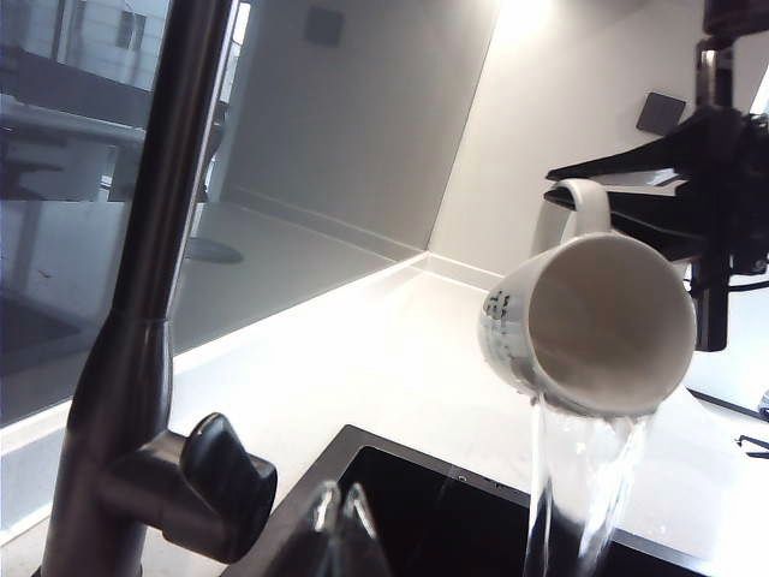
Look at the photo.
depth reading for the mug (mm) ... 302
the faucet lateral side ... left
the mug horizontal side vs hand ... right
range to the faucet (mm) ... 229
